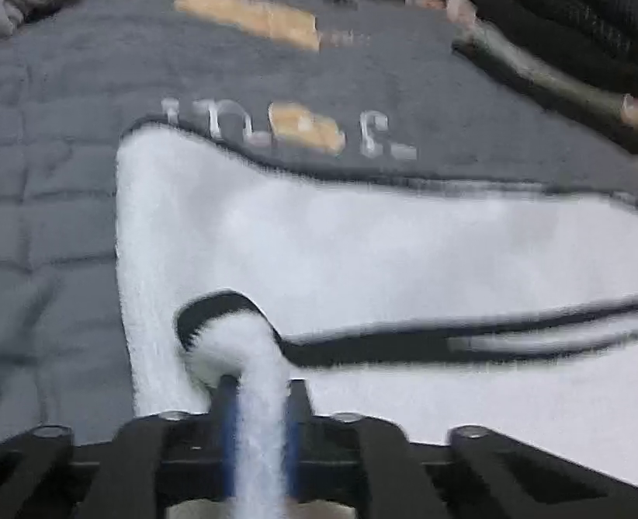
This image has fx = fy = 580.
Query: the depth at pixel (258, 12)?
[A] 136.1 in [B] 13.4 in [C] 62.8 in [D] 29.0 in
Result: D
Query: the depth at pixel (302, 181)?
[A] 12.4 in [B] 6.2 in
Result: A
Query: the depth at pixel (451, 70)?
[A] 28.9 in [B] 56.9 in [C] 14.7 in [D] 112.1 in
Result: A
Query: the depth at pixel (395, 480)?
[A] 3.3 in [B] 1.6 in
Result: A
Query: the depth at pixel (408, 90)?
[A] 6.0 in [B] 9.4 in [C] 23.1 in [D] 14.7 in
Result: C
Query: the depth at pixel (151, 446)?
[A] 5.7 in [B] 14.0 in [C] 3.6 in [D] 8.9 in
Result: C
